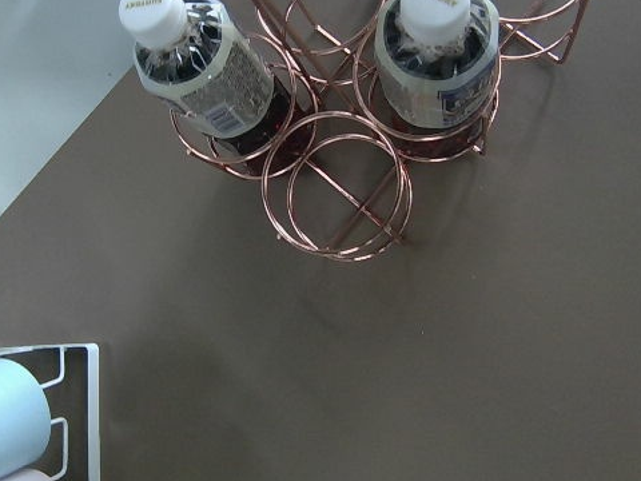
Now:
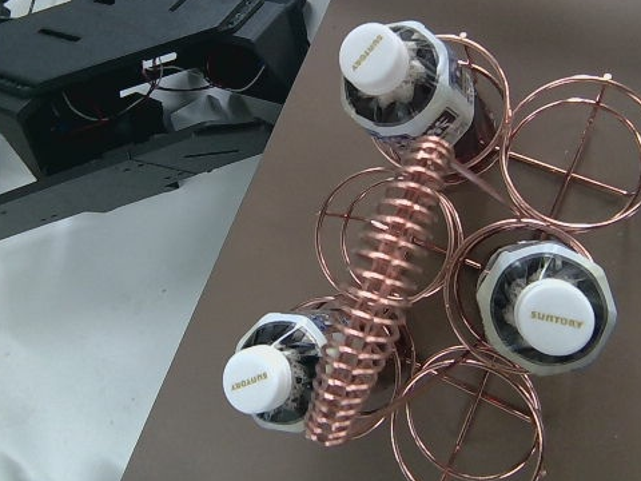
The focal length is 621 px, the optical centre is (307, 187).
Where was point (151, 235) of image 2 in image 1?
[116, 19]
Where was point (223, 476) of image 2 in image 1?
[105, 224]
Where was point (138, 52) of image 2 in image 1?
out of view
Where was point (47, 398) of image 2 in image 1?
out of view
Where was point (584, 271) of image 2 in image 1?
[480, 2]
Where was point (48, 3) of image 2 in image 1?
out of view
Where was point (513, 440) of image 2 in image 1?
[379, 254]
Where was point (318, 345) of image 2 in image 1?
[220, 24]
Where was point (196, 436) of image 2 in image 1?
[92, 183]
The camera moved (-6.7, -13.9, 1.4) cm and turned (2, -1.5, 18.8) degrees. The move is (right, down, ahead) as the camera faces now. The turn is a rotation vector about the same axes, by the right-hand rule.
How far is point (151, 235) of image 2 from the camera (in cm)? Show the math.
Same point in image 1: (116, 19)
Lens distortion: small
Corrected for the turn = (116, 19) rotated by (-2, 1.5, -18.8) degrees = (95, 110)
Shift in y = 110 - 235 = -125 px
Pixels from centre = 110 - 187 = -77 px
Depth = (focal length * move down - pixels from centre * move ahead) / shift = (621 * (-13.9) - (-77) * 1.4) / (-125) = (-8631.9 - (-107.8)) / (-125) = -8524.1 / (-125) = 68.2 cm
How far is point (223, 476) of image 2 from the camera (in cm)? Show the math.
Same point in image 1: (105, 224)
Lens distortion: small
Corrected for the turn = (105, 224) rotated by (-2, 1.5, -18.8) degrees = (148, 305)
Shift in y = 305 - 476 = -171 px
Pixels from centre = 305 - 187 = 118 px
Depth = (focal length * move down - pixels from centre * move ahead) / shift = (621 * (-13.9) - 118 * 1.4) / (-171) = (-8631.9 - 165.2) / (-171) = -8797.1 / (-171) = 51.4 cm
